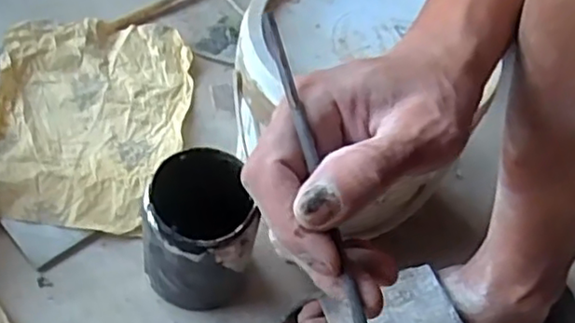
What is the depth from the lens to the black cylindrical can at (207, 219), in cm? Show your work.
Opposite edges: (200, 146), (200, 311)
Physical span across the view ≈ 13.3 cm
Apparent span = 311 − 146 = 165 px
Focal length ≈ 640 px
Distance = focal length × physical span ÷ apparent span = 640 × 13.3 ÷ 165 = 51.6 cm
